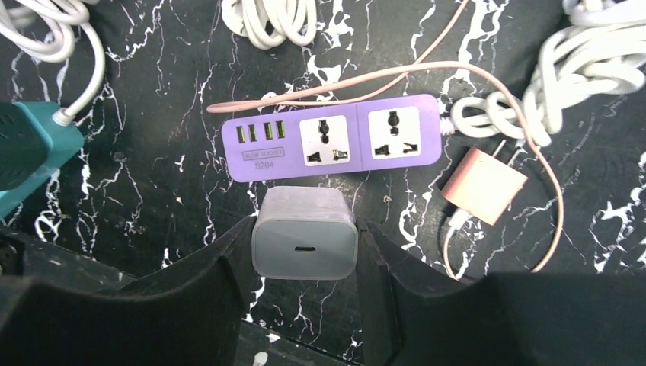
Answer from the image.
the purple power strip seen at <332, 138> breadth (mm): 47
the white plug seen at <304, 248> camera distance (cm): 13.2
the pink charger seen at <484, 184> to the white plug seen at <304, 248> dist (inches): 6.3
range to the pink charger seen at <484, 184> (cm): 23.4
